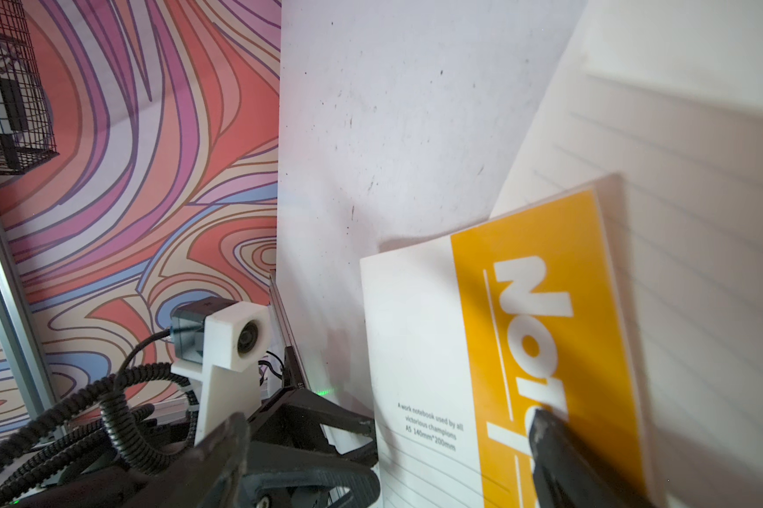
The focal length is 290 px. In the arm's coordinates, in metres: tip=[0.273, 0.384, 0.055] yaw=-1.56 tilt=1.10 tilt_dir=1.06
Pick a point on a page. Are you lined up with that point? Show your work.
Page: at (710, 188)
Spot straight below the gripper: (489, 397)
Gap right in the picture ≈ 0.063 m
Gap up in the picture ≈ 0.065 m
Picture right, in the arm's axes = (cos(yaw), sin(yaw)) = (cos(-1.56), sin(-1.56)) = (0.011, -1.000)
Picture up, in the arm's axes = (-sin(yaw), cos(yaw)) = (1.000, 0.011)
Move = gap right * picture right + gap up * picture up = 0.063 * (0.011, -1.000) + 0.065 * (1.000, 0.011) = (0.066, -0.062) m
Target = tip + move = (0.273, 0.384) + (0.066, -0.062) = (0.339, 0.322) m
Length of the move = sqrt(0.066^2 + (-0.062)^2) = 0.091 m
Lined up (within 0.02 m)? 0.091 >= 0.02, so no
